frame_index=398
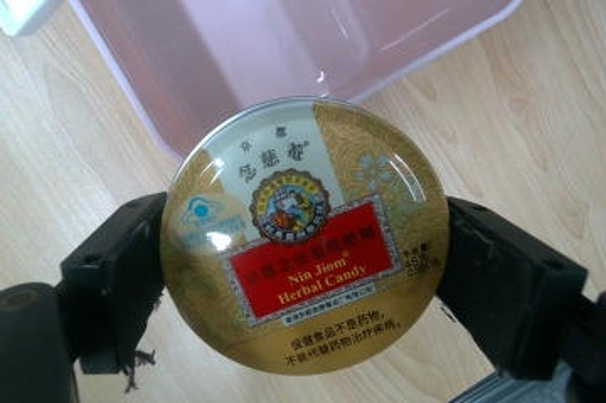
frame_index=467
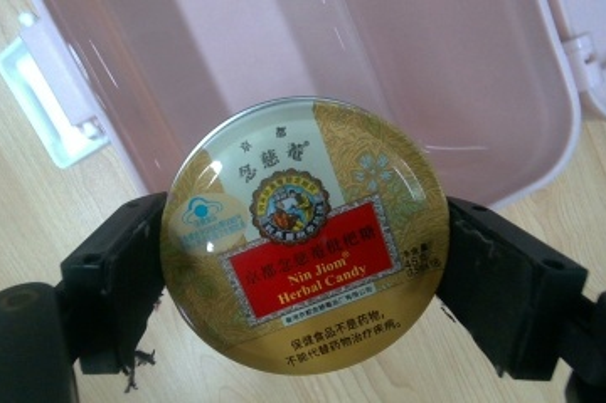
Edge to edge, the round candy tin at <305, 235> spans 6.5 centimetres.
